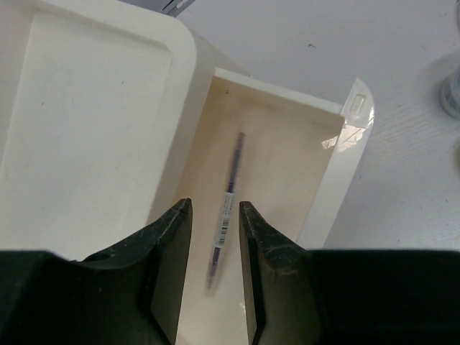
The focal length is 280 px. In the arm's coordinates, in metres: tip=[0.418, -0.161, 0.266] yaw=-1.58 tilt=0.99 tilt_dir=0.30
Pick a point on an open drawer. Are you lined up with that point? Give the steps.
Open drawer: at (282, 180)
Going straight down, the gripper lands at: (303, 193)
Offset right in the picture: about 0.015 m, ignoring height (the point only appears left of the landing spot because of the viewpoint)
Offset up in the picture: about 0.016 m
Picture right, in the arm's axes = (cos(yaw), sin(yaw)) = (cos(-1.58), sin(-1.58)) = (-0.009, -1.000)
Picture up, in the arm's axes = (-sin(yaw), cos(yaw)) = (1.000, -0.009)
Move = offset right * picture right + offset up * picture up = 0.015 * (-0.009, -1.000) + 0.016 * (1.000, -0.009) = (0.016, -0.015) m
New position = tip + move = (0.418, -0.161) + (0.016, -0.015) = (0.434, -0.176) m
Length of the move = sqrt(0.016^2 + (-0.015)^2) = 0.022 m
Lined up (within 0.02 m)? 0.022 >= 0.02, so no
